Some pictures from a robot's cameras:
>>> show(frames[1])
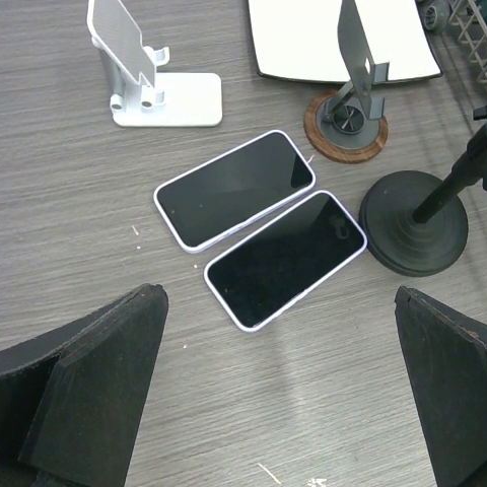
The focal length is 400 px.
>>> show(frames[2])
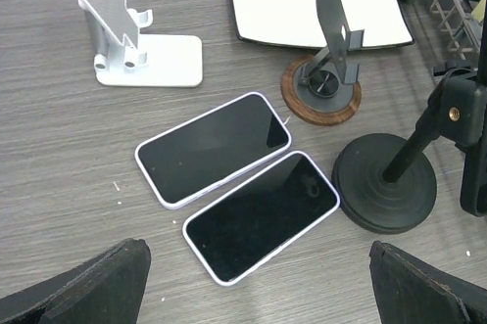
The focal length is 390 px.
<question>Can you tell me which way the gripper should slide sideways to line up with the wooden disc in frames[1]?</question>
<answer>Right</answer>
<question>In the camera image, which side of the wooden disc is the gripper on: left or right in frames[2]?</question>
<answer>Left</answer>
